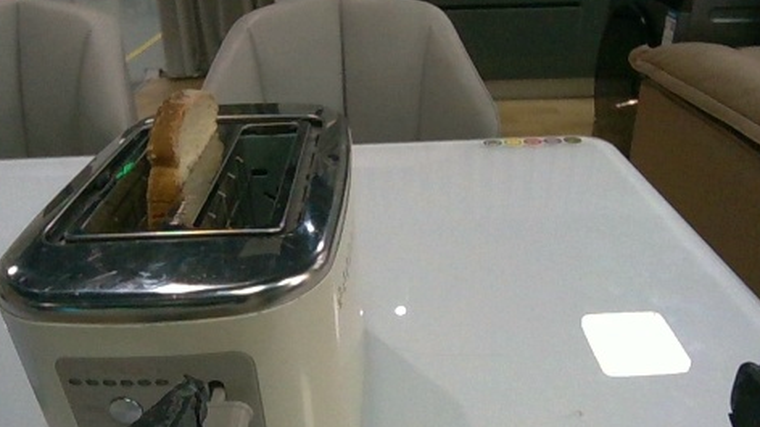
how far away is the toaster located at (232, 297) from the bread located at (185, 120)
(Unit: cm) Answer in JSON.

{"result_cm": 12.9}

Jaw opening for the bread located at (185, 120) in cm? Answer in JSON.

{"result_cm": 2.5}

